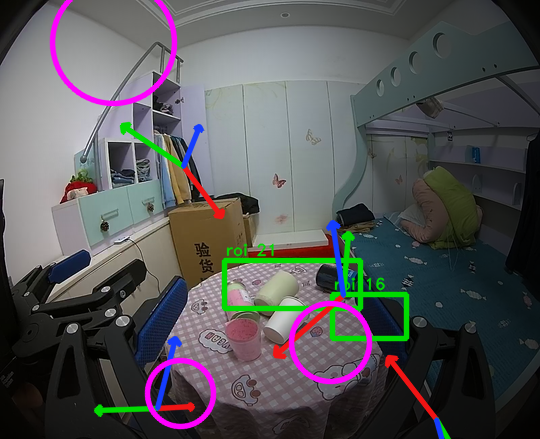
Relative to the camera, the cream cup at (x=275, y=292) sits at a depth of 0.46 meters.
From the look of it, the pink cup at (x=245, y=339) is 0.32 meters from the camera.
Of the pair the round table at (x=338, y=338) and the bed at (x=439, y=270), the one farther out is the bed.
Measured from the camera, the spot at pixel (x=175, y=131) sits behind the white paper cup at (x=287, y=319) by 1.34 meters.
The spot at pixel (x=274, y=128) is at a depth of 1.76 meters.
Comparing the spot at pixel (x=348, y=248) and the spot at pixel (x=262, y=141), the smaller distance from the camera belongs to the spot at pixel (x=348, y=248).
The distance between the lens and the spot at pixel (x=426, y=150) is 1.66 meters.
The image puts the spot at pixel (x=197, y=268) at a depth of 1.36 meters.
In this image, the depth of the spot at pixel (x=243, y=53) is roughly 1.56 meters.
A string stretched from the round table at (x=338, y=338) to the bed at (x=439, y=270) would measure 1.01 meters.
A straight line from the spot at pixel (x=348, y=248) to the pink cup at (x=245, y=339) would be 1.33 meters long.
